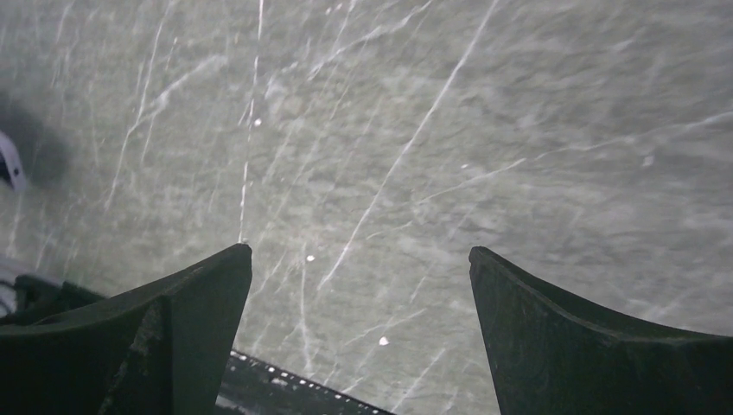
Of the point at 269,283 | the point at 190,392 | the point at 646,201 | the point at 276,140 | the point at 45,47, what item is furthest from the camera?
the point at 45,47

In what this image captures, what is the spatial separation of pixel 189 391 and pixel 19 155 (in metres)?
0.584

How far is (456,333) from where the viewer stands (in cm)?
33.4

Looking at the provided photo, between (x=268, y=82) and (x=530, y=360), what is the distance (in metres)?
0.337

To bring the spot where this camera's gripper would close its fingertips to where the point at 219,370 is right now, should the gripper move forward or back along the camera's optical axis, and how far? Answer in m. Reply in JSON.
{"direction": "back", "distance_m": 0.028}

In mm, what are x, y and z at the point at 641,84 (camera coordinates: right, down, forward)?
(189, -86, 262)

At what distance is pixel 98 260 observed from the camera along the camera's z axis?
18.67 inches

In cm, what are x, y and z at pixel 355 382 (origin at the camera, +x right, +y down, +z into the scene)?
(-1.8, 17.8, 37.7)

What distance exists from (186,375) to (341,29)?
301 millimetres

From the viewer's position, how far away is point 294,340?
0.393 meters

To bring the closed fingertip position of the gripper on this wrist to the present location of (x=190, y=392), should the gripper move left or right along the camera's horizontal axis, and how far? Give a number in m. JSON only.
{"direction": "left", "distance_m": 0.044}

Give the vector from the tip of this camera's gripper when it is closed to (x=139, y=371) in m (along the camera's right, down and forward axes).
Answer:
(-0.045, 0.017, -0.069)

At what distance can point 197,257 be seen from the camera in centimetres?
41.9

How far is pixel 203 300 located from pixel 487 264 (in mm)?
90

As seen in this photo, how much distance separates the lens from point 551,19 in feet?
0.896

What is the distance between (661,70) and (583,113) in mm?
55

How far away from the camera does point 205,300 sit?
4.31 inches

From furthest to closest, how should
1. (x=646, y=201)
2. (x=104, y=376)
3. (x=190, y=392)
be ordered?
(x=646, y=201) > (x=190, y=392) > (x=104, y=376)

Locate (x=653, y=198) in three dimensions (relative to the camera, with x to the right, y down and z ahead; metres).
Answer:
(0.204, -0.005, 0.270)

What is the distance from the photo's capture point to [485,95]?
11.64 inches

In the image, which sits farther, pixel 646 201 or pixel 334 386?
pixel 334 386

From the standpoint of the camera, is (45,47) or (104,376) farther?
(45,47)

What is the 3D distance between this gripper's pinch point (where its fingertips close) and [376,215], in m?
0.192

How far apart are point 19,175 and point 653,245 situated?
2.194ft

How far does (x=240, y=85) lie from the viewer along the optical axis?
36.6 cm

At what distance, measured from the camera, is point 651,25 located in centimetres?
25.5

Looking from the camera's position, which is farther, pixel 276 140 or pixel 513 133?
pixel 276 140
